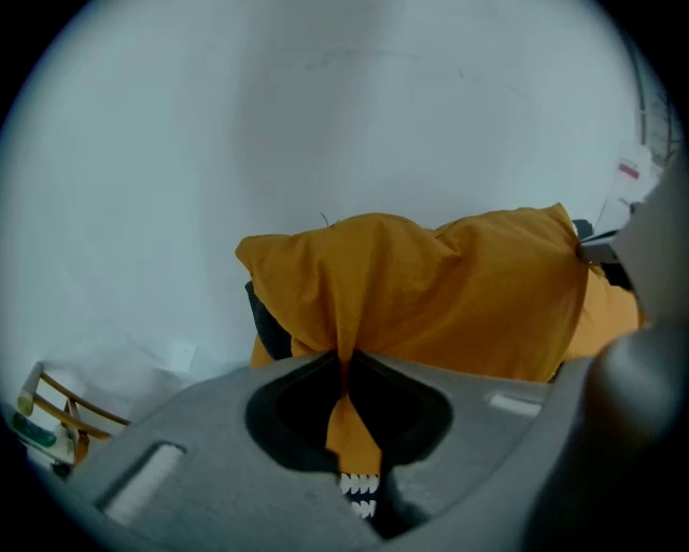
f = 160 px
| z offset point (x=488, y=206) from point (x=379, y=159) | 0.065m |
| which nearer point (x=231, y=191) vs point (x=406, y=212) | Point (x=231, y=191) |
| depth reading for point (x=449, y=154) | 0.188m |
